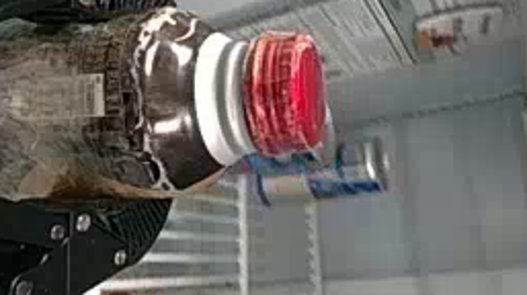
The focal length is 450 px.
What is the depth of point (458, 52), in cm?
41.0
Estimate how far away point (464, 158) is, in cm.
54.3
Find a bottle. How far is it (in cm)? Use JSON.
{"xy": [111, 109], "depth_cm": 12.6}
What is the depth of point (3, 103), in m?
0.136
